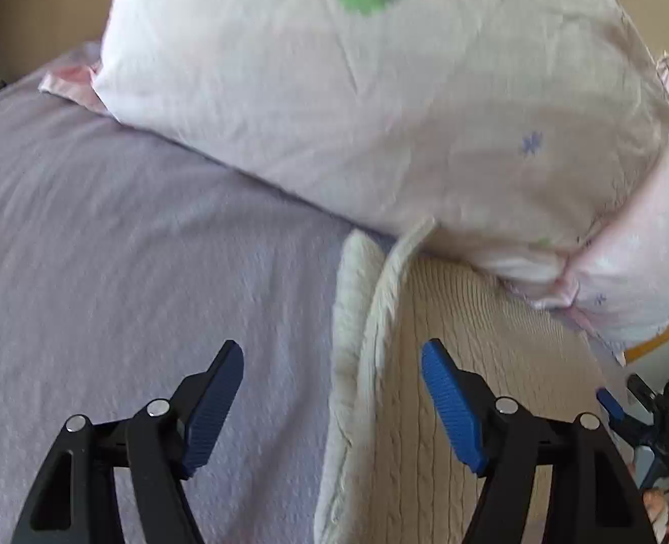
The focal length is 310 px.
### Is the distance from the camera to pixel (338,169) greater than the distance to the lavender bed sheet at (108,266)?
yes

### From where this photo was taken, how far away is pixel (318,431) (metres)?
0.142 metres

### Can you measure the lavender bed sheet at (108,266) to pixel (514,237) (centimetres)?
28.2 centimetres

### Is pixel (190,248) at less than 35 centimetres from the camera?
yes

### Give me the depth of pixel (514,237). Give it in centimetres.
22.6 centimetres

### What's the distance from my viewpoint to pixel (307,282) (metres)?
0.183 metres

